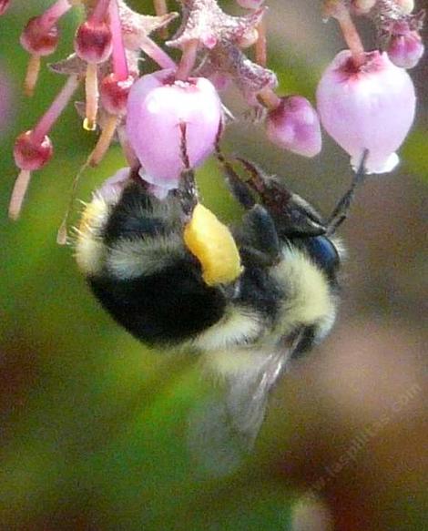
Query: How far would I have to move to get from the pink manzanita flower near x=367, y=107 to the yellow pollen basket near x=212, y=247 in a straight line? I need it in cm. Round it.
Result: 1
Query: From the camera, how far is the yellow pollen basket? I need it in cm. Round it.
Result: 8
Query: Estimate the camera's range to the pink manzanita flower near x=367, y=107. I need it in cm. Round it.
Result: 8
